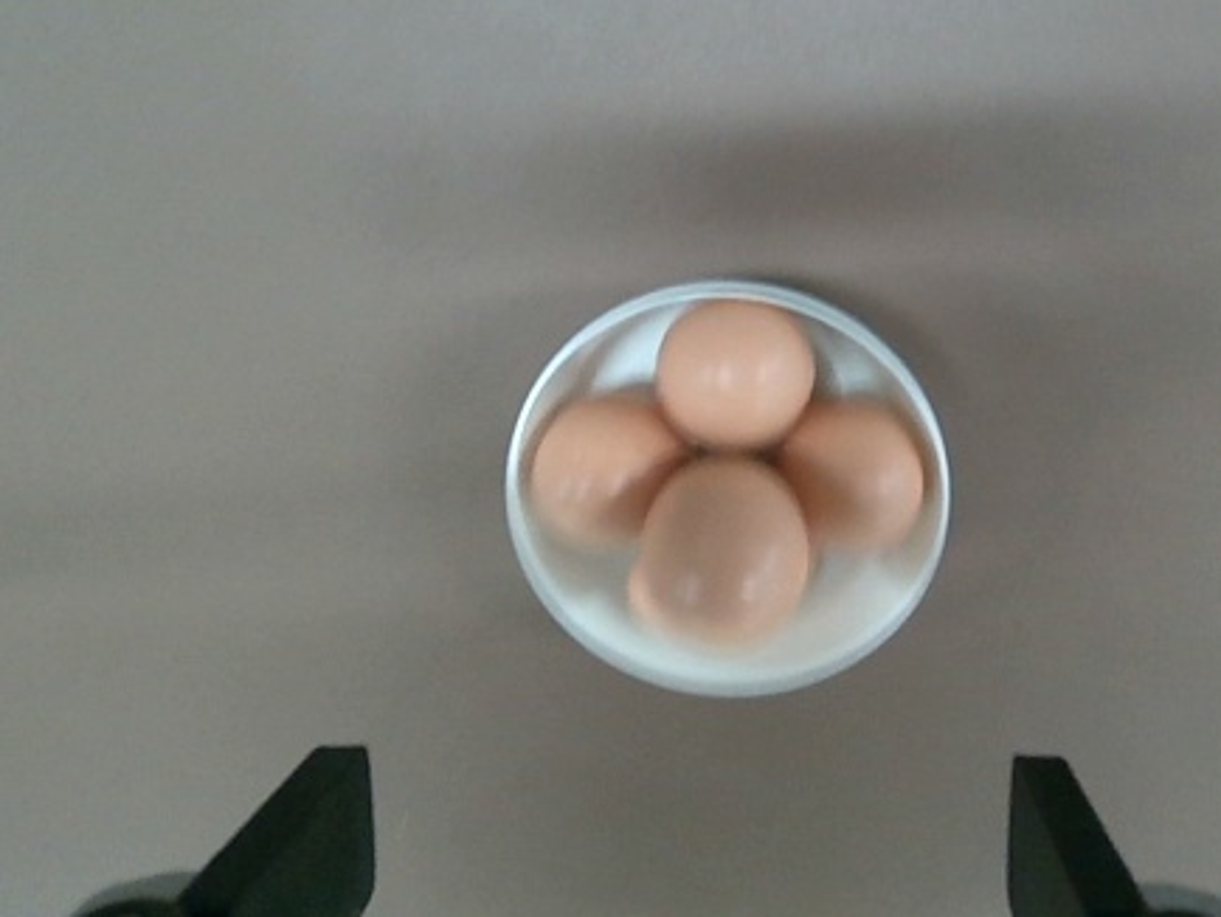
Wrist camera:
Operator: Could you tell me whether the white bowl @ (862, 594) would fit into a gap 10in wide? Return a boolean.
Robot: true
Operator: 3in of clearance, enough for the brown egg @ (718, 575)? Return a boolean.
Robot: true
Operator: How far apart are the white bowl @ (862, 594) and the brown egg @ (718, 575) in real space, point to point in inches?
Robot: 1.8in
